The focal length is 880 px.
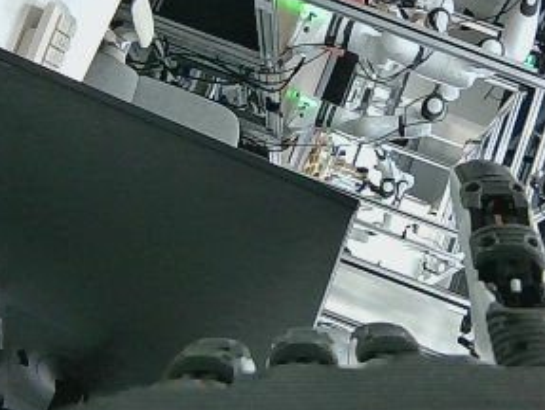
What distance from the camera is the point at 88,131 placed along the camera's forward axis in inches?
21.03

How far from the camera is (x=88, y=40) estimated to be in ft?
3.843

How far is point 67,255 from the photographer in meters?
0.610

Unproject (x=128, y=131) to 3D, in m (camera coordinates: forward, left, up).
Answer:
(0.523, 0.085, 0.043)

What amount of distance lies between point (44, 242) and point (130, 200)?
91 mm

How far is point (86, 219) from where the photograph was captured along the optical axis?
580mm

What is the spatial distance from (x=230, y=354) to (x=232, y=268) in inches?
15.60

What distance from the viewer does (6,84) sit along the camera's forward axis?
53.7cm

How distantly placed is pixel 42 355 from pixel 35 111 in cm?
23.9

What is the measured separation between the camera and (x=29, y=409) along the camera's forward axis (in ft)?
2.401

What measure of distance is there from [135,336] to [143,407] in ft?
1.794

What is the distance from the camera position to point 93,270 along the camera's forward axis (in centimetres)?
60.9

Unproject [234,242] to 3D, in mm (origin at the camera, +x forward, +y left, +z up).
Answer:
(544, 23, -22)

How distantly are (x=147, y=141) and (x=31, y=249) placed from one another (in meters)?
0.151

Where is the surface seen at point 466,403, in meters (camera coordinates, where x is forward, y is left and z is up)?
(0.098, -0.021, -0.022)

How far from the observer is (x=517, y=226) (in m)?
0.205

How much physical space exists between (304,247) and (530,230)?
32.6 centimetres

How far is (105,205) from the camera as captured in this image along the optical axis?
56.6cm
